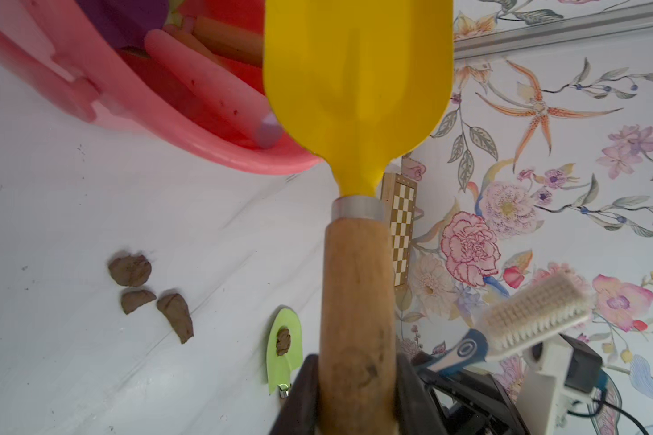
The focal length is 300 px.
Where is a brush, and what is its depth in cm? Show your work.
Pixel: (549, 307)
Opposite edges: (430, 363), (581, 292)
Apparent size = sqrt((581 - 430)**2 + (363 - 292)**2) = 167 px
Real size ~ 13.2 cm
Distance from the camera = focal length * real size / apparent size = 300 * 13.2 / 167 = 23.7 cm
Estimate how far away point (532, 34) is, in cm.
60.1
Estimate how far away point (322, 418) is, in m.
0.070
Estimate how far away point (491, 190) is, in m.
0.672
